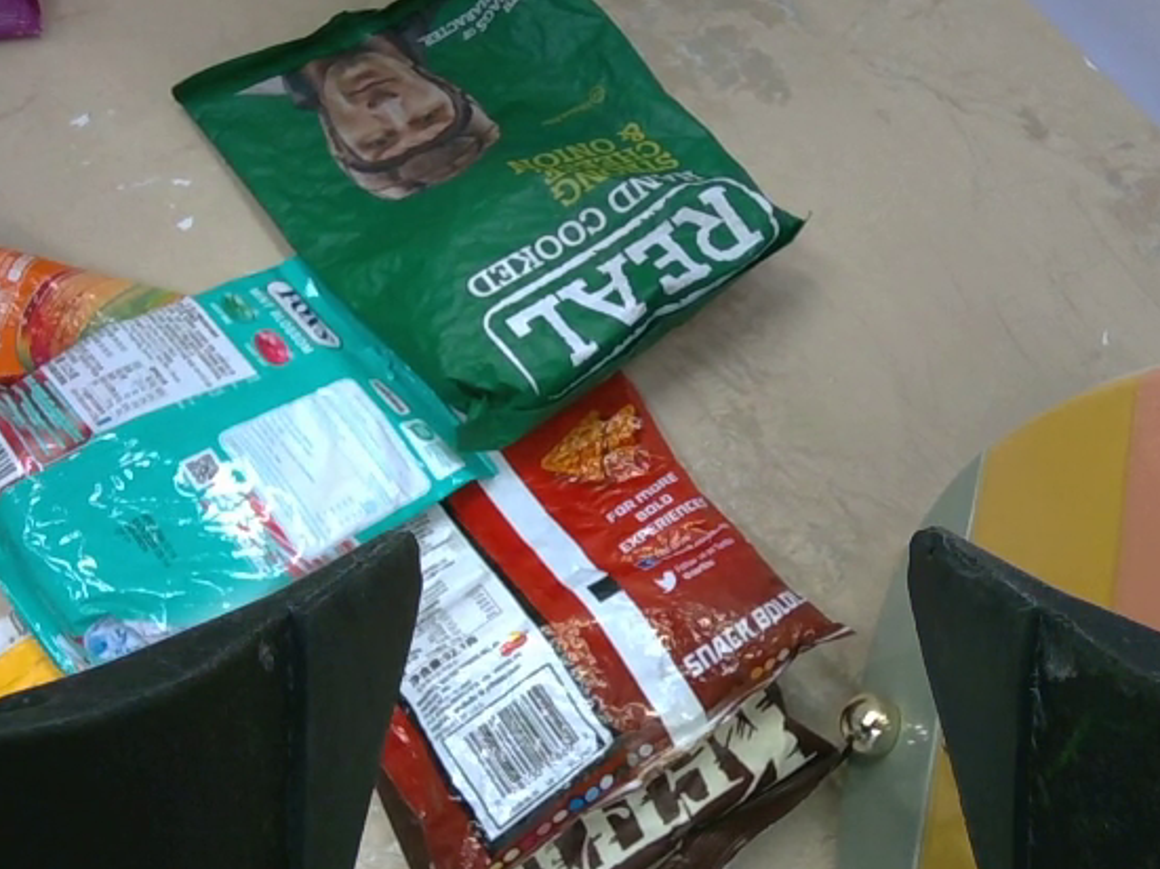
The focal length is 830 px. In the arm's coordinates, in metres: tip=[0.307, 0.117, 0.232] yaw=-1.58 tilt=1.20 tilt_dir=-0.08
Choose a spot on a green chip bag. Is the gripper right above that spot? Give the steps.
Green chip bag: pixel (470, 152)
Spot straight below the gripper: (590, 629)
Offset right in the picture: about -0.059 m
Offset up in the picture: about 0.220 m
Picture right, in the arm's axes = (cos(yaw), sin(yaw)) = (cos(-1.58), sin(-1.58)) = (-0.009, -1.000)
Picture up, in the arm's axes = (-sin(yaw), cos(yaw)) = (1.000, -0.009)
Move = offset right * picture right + offset up * picture up = -0.059 * (-0.009, -1.000) + 0.220 * (1.000, -0.009) = (0.221, 0.057) m
Goal = tip + move = (0.307, 0.117) + (0.221, 0.057) = (0.528, 0.174) m
Distance to move = sqrt(0.221^2 + 0.057^2) = 0.228 m
Lined up (within 0.02 m)? 0.228 >= 0.02, so no
